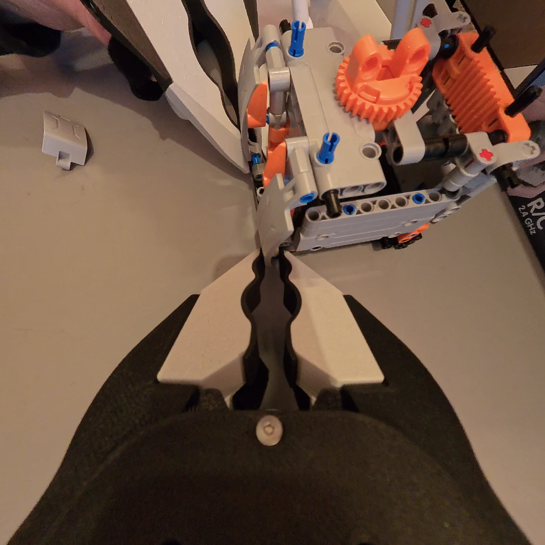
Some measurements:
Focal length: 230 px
Q: How far off is the like grey panel at <274, 218> from whoever took this picture?
A. 9 cm
B. 19 cm
A: A
Q: Compare the depth of the orange gear at <379, 88> and the bench at <118, 265>. Which is farther?
A. the orange gear
B. the bench
A: B
Q: As seen in the photo, which lies farther from the camera: the ribbed orange block at <477, 88> or the spot at <22, 20>?
A. the ribbed orange block at <477, 88>
B. the spot at <22, 20>
A: B
Q: At what distance from the camera does the spot at <196, 106> appear?
A. 6 cm
B. 13 cm
C. 28 cm
D. 62 cm
A: B
Q: What distance is the spot at <517, 148> from the camera at?
A. 2 cm
B. 8 cm
C. 15 cm
D. 4 cm
A: B
